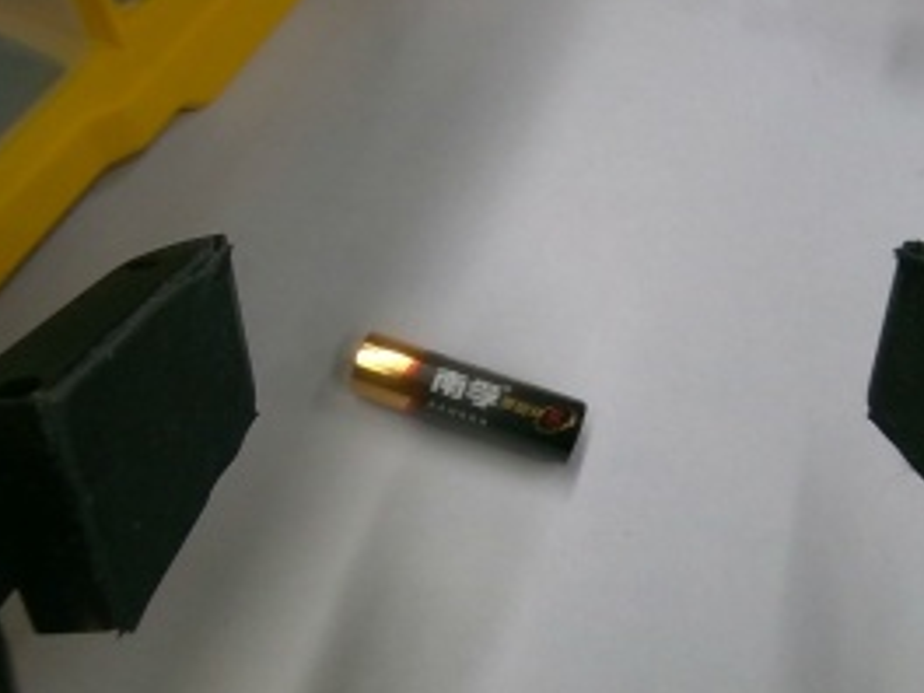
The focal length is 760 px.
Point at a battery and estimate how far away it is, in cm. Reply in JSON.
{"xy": [449, 390], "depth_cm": 15.7}
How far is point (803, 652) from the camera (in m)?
0.152
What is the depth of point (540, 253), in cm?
19.0
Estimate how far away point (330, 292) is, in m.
0.178
